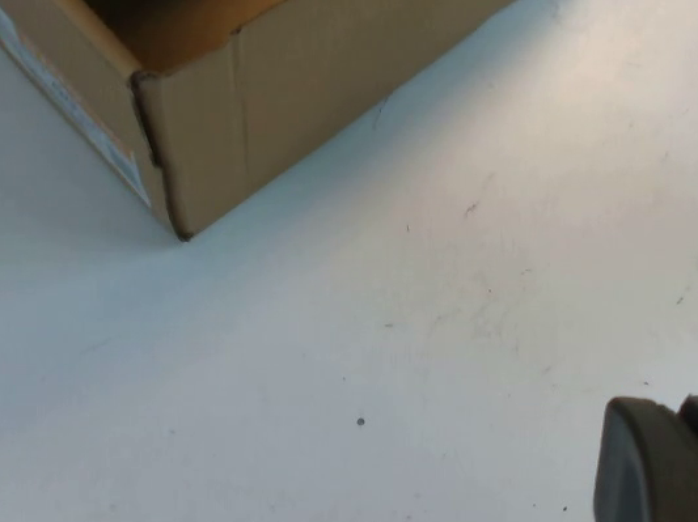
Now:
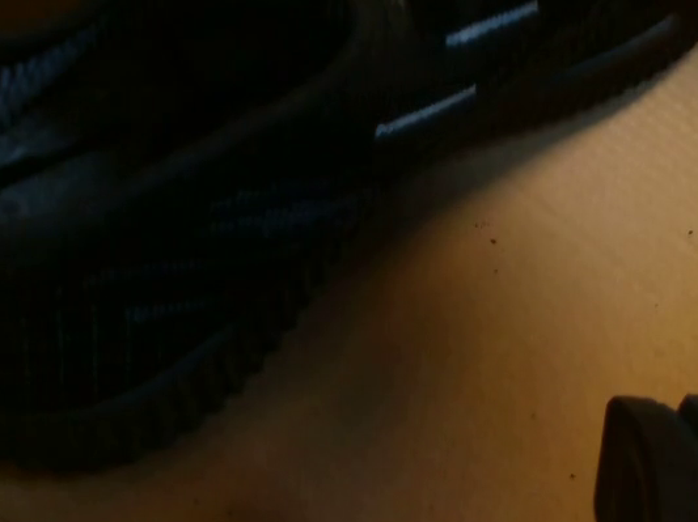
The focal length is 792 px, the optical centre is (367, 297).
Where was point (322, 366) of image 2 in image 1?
[176, 31]
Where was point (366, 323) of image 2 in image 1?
[201, 16]
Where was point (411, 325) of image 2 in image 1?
[224, 19]
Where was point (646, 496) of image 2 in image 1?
on the gripper
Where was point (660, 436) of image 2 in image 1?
on the gripper
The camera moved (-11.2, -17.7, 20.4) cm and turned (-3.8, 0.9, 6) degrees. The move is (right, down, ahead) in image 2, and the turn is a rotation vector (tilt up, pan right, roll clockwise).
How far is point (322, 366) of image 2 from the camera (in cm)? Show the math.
In image 1: (176, 31)
Lens distortion: small
Without the rotation = (176, 31) rotated by (3.8, -0.9, -6) degrees = (128, -7)
Disparity in y = -7 − 366 = -373 px
Pixels from centre = -7 − 297 = -304 px
Depth = (focal length × move down − pixels from centre × move ahead) ÷ disparity = (792 × (-17.7) − (-304) × 20.4) ÷ (-373) = (-14018.4 − (-6201.6)) ÷ (-373) = -7816.8 ÷ (-373) = 21.0 cm
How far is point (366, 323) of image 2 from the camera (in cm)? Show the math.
In image 1: (201, 16)
Lens distortion: small
Without the rotation = (201, 16) rotated by (3.8, -0.9, -6) degrees = (151, -25)
Disparity in y = -25 − 323 = -348 px
Pixels from centre = -25 − 297 = -322 px
Depth = (focal length × move down − pixels from centre × move ahead) ÷ disparity = (792 × (-17.7) − (-322) × 20.4) ÷ (-348) = (-14018.4 − (-6568.8)) ÷ (-348) = -7449.6 ÷ (-348) = 21.4 cm
